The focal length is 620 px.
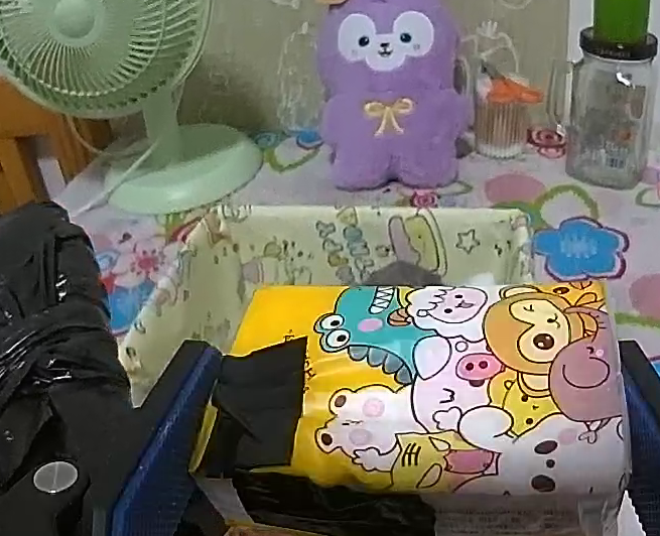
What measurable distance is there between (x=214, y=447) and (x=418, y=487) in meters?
0.036

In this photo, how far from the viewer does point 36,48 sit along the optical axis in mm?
454

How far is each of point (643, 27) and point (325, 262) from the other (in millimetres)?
337

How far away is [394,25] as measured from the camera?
0.544m

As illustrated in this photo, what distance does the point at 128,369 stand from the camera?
0.278m

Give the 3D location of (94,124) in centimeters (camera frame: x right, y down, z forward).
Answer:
(-30.0, -17.1, 72.6)

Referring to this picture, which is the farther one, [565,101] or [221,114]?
[221,114]

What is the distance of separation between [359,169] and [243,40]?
22.6 cm

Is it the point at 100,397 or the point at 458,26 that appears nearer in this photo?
the point at 100,397

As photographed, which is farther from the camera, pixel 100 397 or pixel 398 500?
pixel 100 397

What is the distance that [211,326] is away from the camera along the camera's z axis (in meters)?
0.369

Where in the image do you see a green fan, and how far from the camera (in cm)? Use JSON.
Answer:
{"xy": [97, 13], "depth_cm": 43.3}

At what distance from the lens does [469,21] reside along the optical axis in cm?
60.0

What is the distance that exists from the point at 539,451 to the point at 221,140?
61.3 centimetres

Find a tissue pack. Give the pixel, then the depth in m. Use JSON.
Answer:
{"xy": [465, 386], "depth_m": 0.101}

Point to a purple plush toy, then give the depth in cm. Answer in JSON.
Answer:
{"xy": [389, 89], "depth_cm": 53.8}

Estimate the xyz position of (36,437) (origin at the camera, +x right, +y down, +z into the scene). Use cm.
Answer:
(-5.9, 3.5, 11.2)

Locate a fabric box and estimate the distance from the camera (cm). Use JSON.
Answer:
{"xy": [213, 250], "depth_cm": 37.7}

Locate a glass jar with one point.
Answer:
[611,104]

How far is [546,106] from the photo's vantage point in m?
0.623

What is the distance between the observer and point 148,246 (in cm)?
54.3

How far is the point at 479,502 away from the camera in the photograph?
0.289ft
